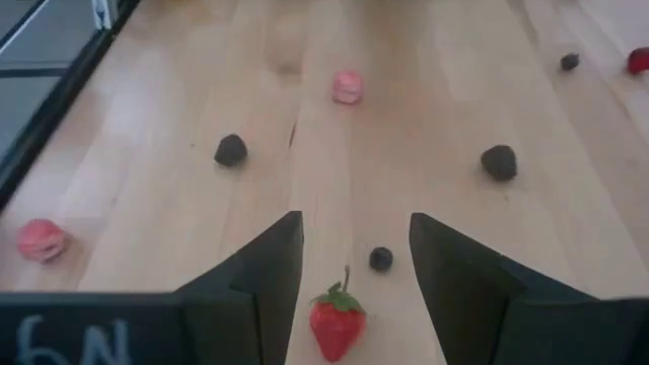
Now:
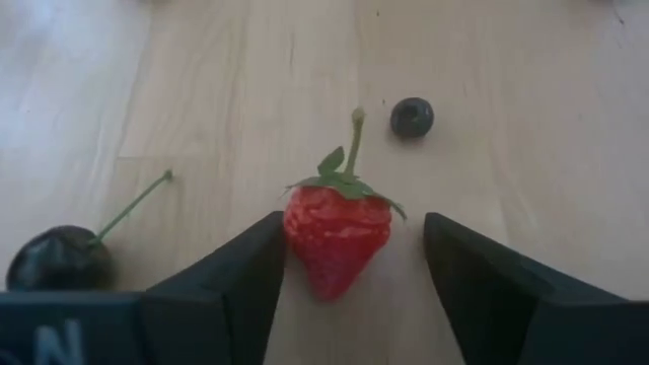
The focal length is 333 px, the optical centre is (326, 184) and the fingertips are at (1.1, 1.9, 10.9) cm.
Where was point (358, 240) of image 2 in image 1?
[344, 332]
